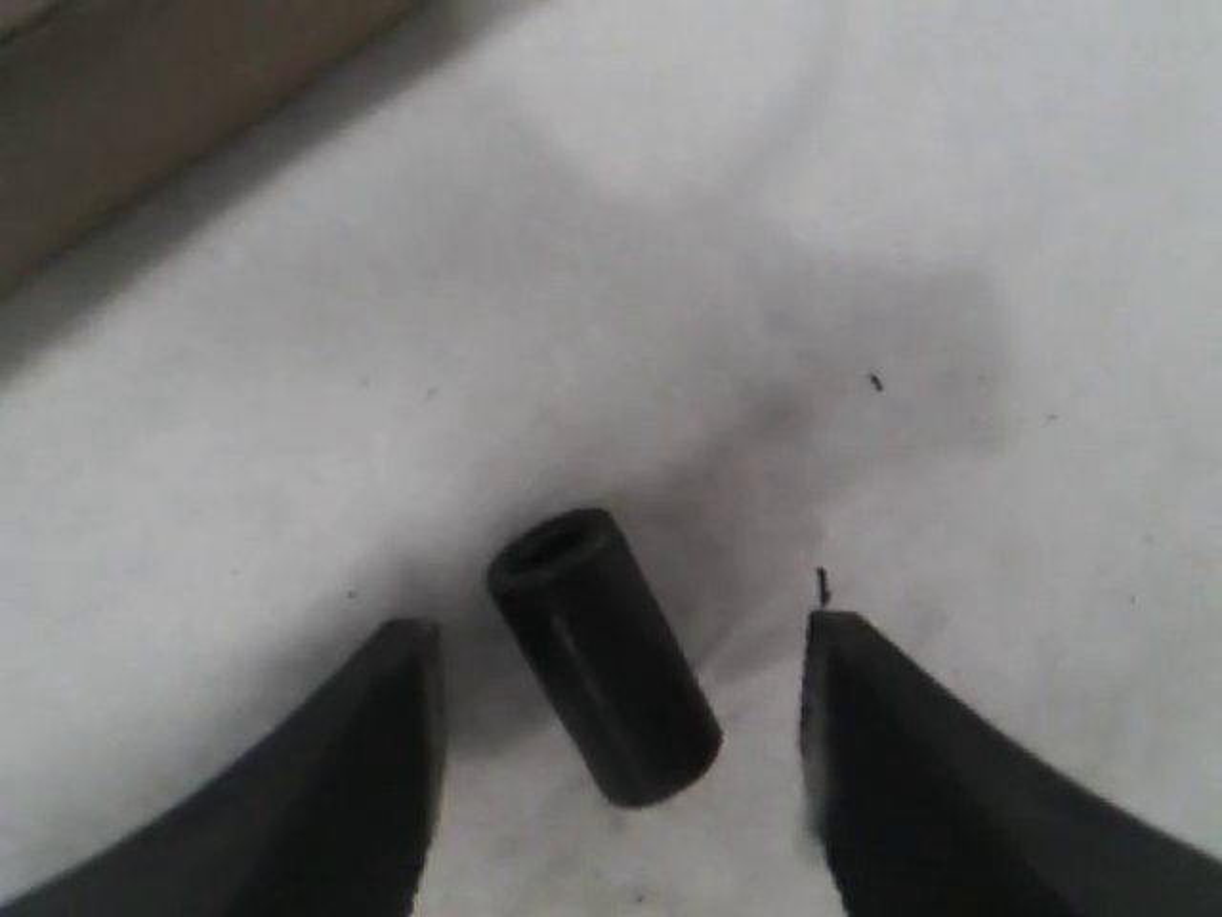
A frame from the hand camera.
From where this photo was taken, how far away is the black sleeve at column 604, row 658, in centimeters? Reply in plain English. Relative to the camera, the black sleeve at column 604, row 658 sits at a depth of 12.0 cm.
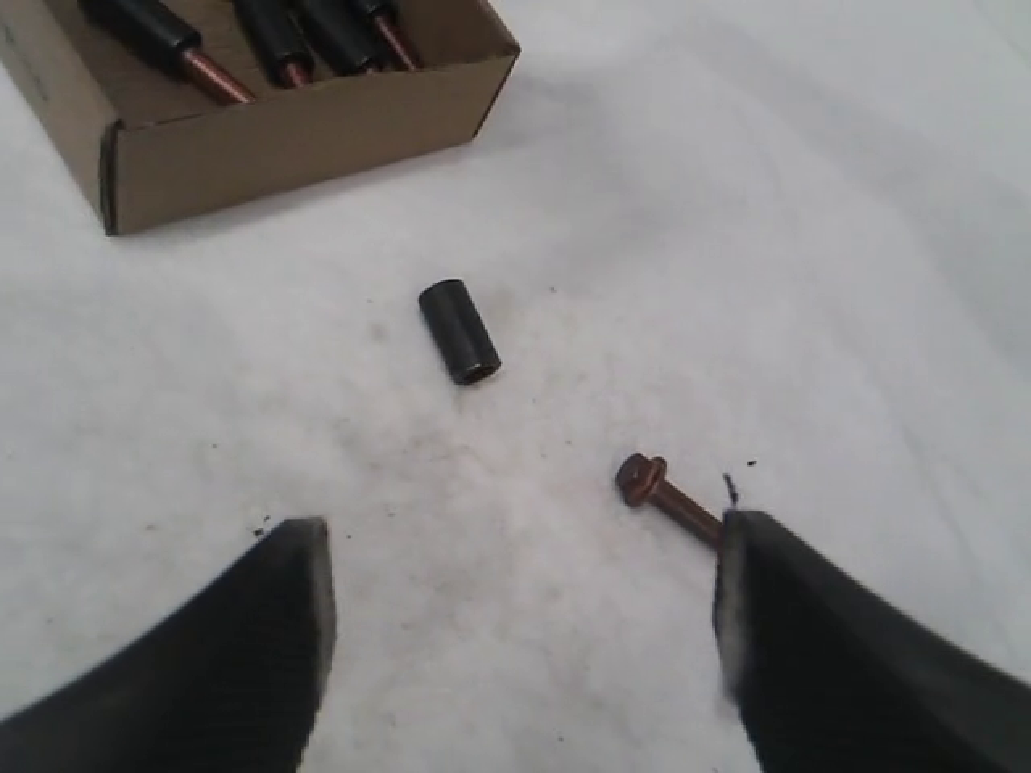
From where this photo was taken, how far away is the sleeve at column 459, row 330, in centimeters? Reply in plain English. Relative to the camera, the sleeve at column 459, row 330 sits at a depth of 27.2 cm.
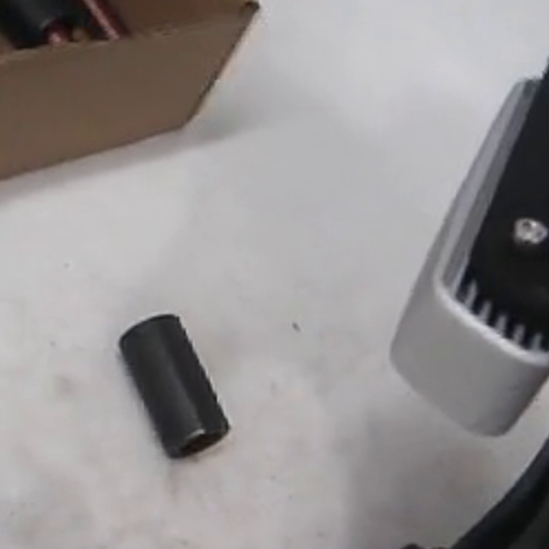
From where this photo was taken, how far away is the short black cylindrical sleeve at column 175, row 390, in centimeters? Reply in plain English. Relative to the camera, the short black cylindrical sleeve at column 175, row 390 sits at a depth of 27.7 cm.
